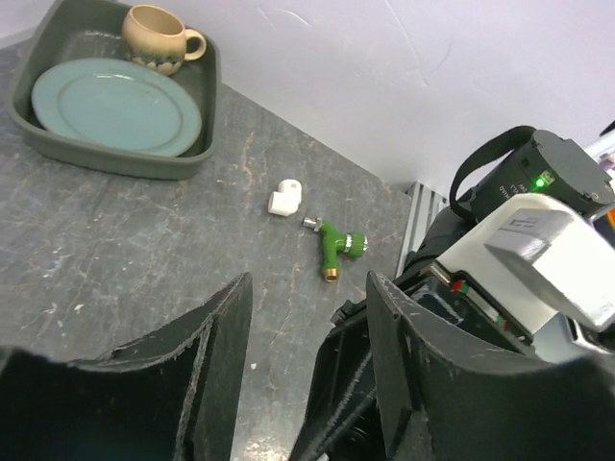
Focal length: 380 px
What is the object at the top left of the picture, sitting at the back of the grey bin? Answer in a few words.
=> A tan mug
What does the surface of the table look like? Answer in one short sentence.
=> It is dark grey with streaks and scattered pale specks of light.
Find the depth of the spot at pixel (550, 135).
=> about 0.216 m
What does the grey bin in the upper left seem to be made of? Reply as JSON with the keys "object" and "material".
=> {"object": "grey bin", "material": "plastic"}
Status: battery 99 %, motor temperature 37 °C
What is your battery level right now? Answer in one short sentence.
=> My battery level is 99 %.
